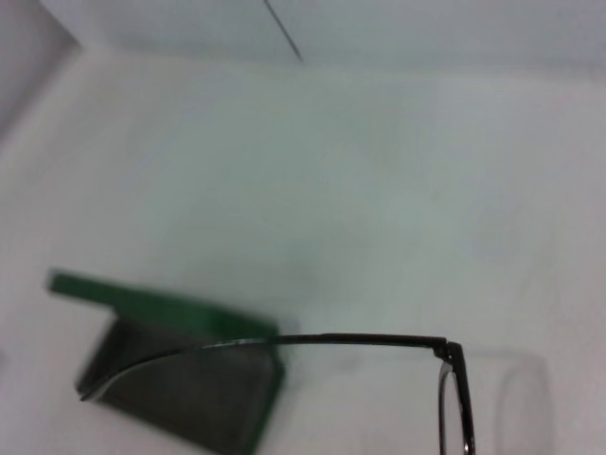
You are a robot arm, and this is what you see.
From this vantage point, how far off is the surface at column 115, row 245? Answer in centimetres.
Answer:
55.1
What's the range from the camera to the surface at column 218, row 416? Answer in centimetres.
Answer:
36.5
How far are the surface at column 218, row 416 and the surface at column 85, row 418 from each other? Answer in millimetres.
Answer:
136
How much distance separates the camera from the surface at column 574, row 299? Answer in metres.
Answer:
0.317
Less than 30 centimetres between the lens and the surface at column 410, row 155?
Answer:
no
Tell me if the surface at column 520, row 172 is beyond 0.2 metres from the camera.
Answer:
yes
